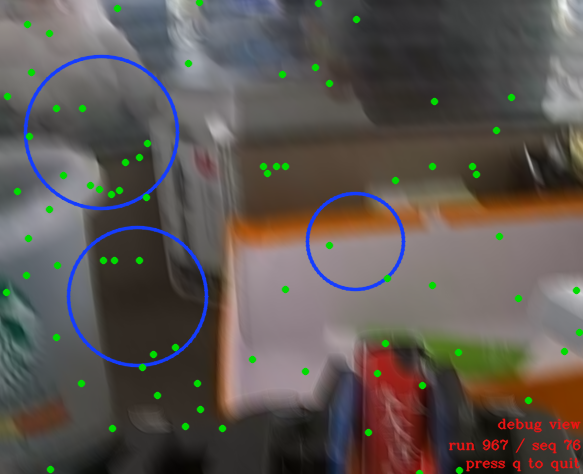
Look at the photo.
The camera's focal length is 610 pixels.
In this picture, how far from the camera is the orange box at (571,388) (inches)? 9.9in
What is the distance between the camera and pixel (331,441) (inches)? 3.8in
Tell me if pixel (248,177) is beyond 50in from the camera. no
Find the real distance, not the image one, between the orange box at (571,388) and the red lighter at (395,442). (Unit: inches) 6.7in
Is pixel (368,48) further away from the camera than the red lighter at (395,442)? yes
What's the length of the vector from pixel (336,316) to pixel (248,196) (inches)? 6.0in
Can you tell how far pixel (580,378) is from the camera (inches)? 9.9in
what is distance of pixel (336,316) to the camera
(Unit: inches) 18.0in
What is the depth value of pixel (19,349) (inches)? 12.1in
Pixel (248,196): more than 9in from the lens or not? yes
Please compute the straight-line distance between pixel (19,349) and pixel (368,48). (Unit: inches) 14.5in
